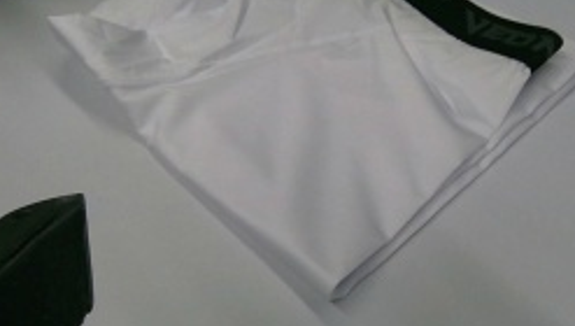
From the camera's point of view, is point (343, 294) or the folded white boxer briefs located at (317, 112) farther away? the folded white boxer briefs located at (317, 112)
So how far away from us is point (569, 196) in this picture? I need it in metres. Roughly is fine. 0.23 m
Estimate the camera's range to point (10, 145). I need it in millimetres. 269 mm
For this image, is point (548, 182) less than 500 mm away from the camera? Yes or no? yes
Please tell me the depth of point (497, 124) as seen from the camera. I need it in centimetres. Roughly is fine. 26 cm
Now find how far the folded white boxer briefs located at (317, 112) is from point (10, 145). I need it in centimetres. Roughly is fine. 16 cm
